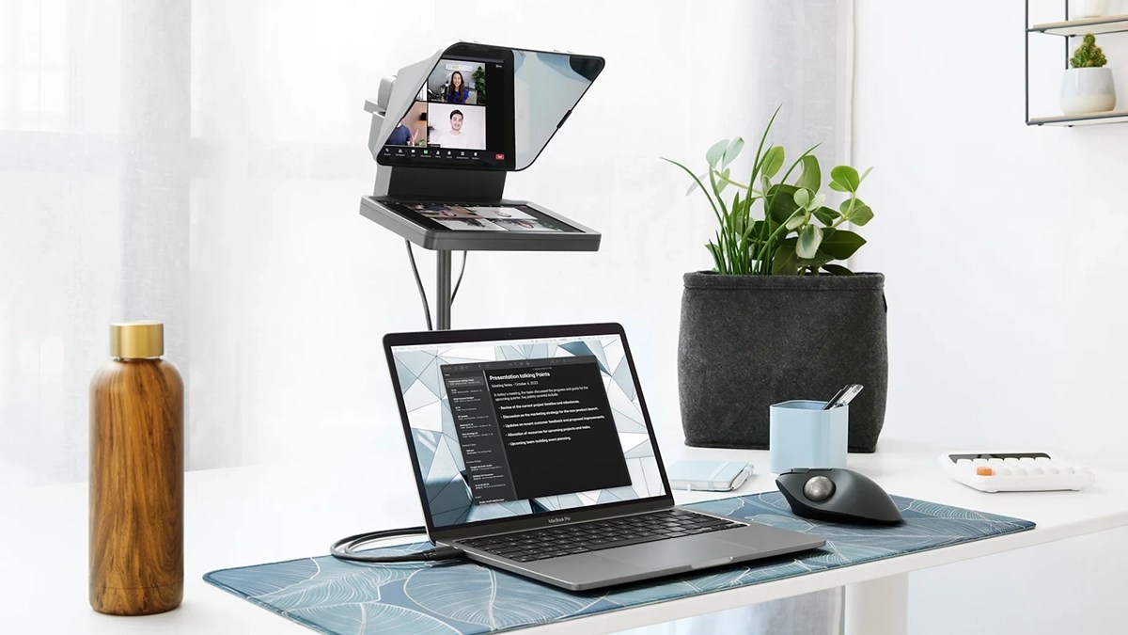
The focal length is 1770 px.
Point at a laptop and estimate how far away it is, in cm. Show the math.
Pixel: (553, 459)
Edge pixels: (383, 343), (800, 550)
Span in the image = √((800 - 383)² + (550 - 343)²) = 466 px
Real span ≈ 39.7 cm
Depth = focal length × real span / span in the image = 1770 × 39.7 / 466 = 150.8 cm
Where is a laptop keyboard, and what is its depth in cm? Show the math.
Pixel: (598, 534)
Edge pixels: (462, 544), (740, 523)
Span in the image = √((740 - 462)² + (544 - 523)²) = 279 px
Real span ≈ 22.9 cm
Depth = focal length × real span / span in the image = 1770 × 22.9 / 279 = 145.3 cm
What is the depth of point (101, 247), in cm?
203.3
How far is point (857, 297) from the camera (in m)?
1.92
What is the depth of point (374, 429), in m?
2.28
